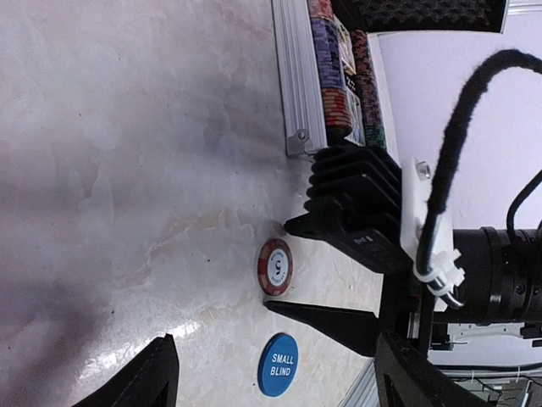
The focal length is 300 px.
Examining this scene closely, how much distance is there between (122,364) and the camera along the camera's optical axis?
103 millimetres

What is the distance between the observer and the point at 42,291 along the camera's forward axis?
8.1 cm

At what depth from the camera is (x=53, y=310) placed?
0.083 m

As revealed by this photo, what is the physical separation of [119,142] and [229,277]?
0.309 feet

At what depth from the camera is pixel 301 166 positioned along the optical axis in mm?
248

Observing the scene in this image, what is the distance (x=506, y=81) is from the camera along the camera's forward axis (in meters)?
0.576

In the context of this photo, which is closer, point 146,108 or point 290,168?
point 146,108

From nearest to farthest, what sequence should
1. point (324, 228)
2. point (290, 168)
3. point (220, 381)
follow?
point (324, 228), point (220, 381), point (290, 168)

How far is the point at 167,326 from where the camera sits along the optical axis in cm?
12.6

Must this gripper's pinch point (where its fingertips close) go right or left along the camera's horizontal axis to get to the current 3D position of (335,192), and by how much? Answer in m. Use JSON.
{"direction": "right", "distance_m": 0.018}

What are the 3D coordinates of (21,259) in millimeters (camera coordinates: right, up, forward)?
(-85, -19, 76)

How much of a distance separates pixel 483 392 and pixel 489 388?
0.075 ft

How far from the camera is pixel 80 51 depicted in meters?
0.095

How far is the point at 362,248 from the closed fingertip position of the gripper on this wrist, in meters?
0.046

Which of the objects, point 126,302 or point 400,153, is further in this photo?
point 400,153

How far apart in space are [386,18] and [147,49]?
1.163 ft

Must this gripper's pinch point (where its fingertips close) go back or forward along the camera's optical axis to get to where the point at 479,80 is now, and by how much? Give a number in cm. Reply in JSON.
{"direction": "back", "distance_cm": 2.6}

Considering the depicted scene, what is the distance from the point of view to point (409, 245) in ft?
0.280

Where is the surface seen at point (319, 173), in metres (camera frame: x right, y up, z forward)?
(0.015, 0.010, 0.095)

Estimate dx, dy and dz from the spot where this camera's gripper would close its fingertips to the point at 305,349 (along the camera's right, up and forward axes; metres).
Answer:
(0.027, -0.073, 0.140)

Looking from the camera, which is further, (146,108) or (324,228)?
(146,108)

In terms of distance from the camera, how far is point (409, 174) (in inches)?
3.74

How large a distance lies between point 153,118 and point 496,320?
0.679 feet

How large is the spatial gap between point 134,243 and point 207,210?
1.89 inches

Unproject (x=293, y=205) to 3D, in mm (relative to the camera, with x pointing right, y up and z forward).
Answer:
(17, -1, 231)

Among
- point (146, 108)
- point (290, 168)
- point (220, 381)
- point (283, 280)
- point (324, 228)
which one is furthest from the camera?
point (290, 168)

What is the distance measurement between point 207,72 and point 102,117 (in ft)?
0.246
